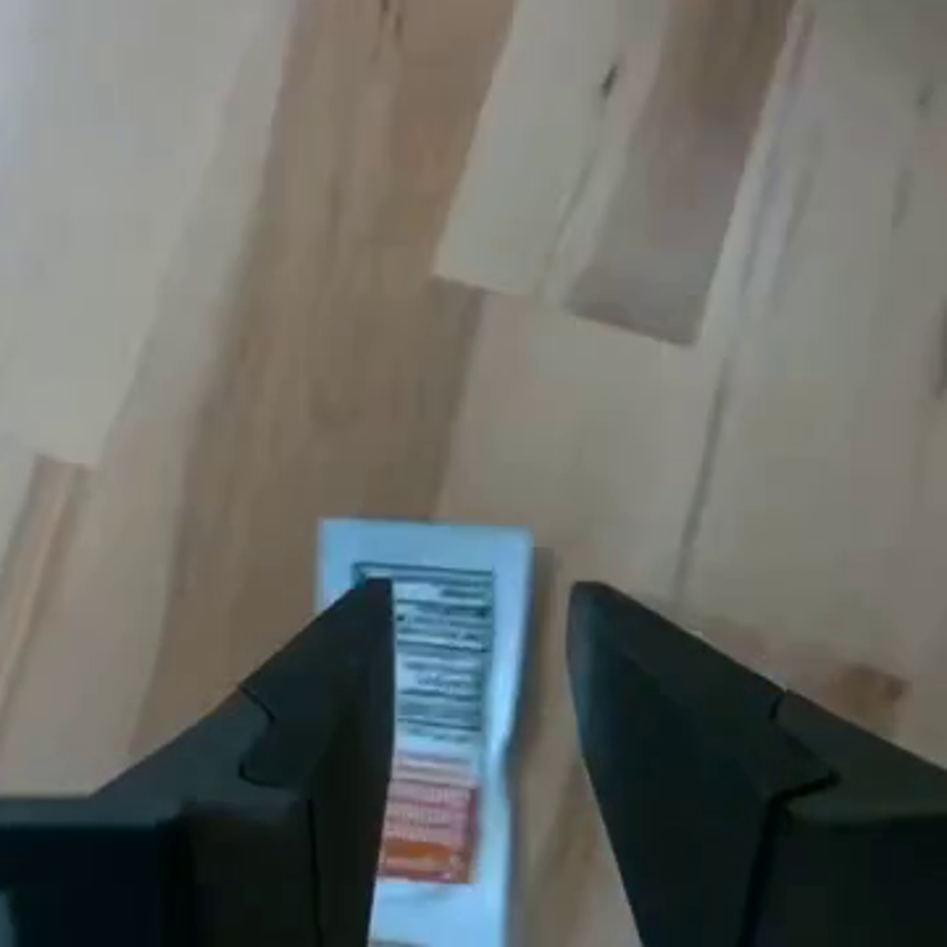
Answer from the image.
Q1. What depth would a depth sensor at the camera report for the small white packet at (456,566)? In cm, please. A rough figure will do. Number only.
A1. 13

